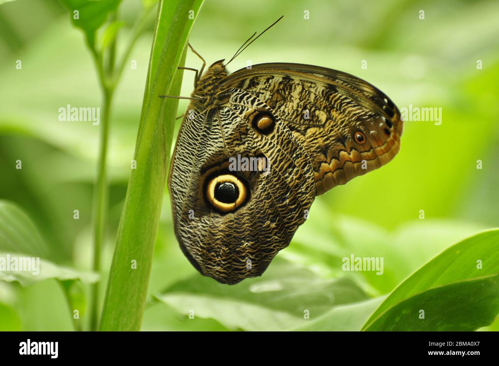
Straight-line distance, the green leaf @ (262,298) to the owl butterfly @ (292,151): 2.5 inches.
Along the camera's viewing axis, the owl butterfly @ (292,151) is 11.9 inches out.
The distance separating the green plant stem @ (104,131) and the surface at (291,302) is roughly 4.1 inches.
